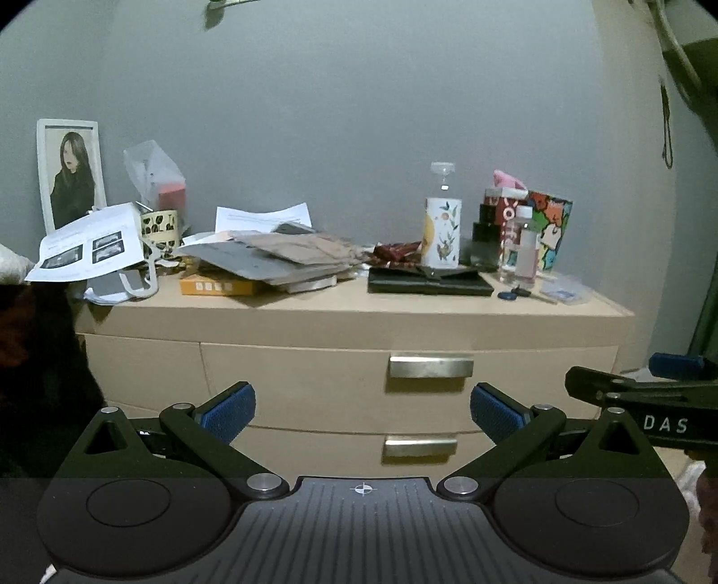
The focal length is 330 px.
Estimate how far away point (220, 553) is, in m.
0.038
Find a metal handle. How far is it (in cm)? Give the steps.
Pixel: (417, 365)
Edge pixels: (389, 365), (473, 366)
Apparent size = sqrt((473 - 389)**2 + (366 - 365)**2) = 84 px
Actual size ~ 9.7 cm
Distance from the camera = focal length * actual size / apparent size = 330 * 9.7 / 84 = 38.1 cm
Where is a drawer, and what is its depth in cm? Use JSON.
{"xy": [313, 390], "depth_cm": 39.8}
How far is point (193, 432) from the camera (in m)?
0.079
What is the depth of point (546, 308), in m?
0.382
